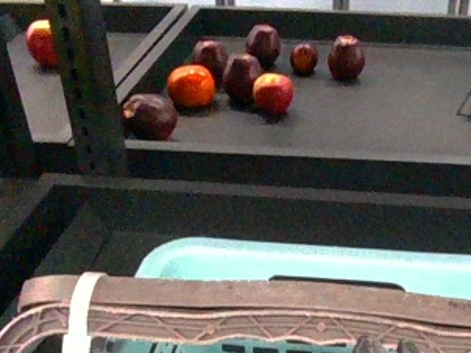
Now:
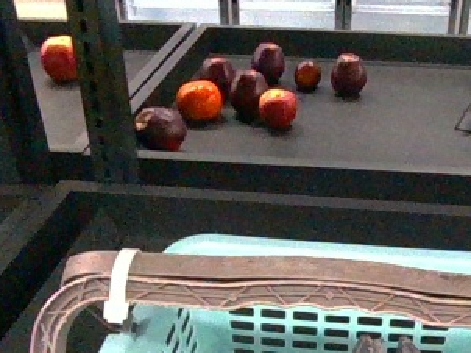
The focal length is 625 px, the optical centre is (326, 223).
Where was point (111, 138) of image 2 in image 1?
[95, 129]
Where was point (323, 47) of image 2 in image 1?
[320, 29]
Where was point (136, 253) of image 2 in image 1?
[100, 278]
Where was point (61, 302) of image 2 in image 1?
[15, 334]
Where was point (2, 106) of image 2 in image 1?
out of view
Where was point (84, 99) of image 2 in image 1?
[65, 88]
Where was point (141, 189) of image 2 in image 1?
[128, 183]
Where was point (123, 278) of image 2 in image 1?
[84, 308]
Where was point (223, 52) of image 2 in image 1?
[216, 34]
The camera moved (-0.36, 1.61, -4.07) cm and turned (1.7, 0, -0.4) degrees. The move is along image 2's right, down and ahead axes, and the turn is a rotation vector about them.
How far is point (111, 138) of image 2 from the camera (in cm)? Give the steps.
In image 1: (95, 129)
Lens distortion: small
With the camera's turn undone = (95, 129) rotated by (-1.7, 0, 0.4) degrees = (97, 146)
Disparity in x = 97 - 111 = -14 px
Pixels from centre = 97 - 326 = -229 px
Depth = (focal length * move right - pixels from centre * move ahead) / disparity = (625 * (-0.36) - (-229) * (-4.07)) / (-14) = (-225 - 932.03) / (-14) = -1157.03 / (-14) = 82.6 cm
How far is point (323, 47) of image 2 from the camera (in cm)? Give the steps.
In image 1: (320, 29)
Lens distortion: small
With the camera's turn undone = (320, 29) rotated by (-1.7, 0, 0.4) degrees = (321, 49)
Disparity in x = 321 - 323 = -2 px, too small to triangulate
Estimated depth ≈ 153.7 cm
